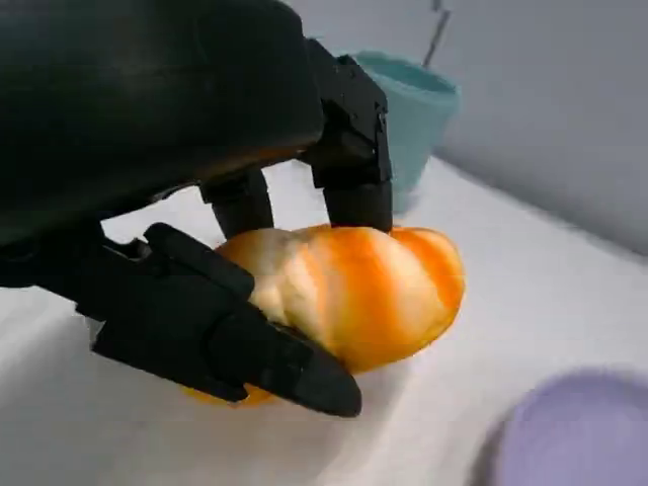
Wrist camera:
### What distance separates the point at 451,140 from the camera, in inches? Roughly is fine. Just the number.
15

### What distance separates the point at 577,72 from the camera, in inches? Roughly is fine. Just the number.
12

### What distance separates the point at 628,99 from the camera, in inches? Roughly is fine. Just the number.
12

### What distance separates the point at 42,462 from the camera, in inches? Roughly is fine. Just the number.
5

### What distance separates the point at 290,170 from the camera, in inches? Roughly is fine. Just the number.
12

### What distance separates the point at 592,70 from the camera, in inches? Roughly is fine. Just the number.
12

